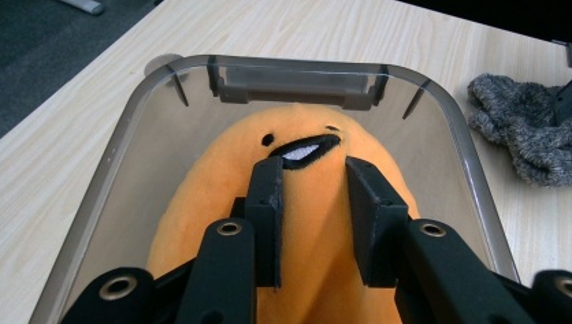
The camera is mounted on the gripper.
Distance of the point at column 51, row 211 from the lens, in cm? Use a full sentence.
The point at column 51, row 211 lies at roughly 25.0 cm from the camera.

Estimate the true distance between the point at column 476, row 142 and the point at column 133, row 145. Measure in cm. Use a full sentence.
Between the point at column 476, row 142 and the point at column 133, row 145, the distance is 30.4 cm.

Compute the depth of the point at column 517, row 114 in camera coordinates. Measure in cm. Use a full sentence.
The point at column 517, row 114 lies at roughly 27.2 cm from the camera.

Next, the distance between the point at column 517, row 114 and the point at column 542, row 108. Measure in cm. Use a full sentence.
The real-world distance between the point at column 517, row 114 and the point at column 542, row 108 is approximately 2.3 cm.

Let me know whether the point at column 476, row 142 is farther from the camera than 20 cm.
yes

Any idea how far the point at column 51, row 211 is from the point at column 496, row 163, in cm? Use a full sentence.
The point at column 51, row 211 and the point at column 496, row 163 sit about 40.3 cm from each other.

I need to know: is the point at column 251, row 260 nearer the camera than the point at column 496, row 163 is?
yes

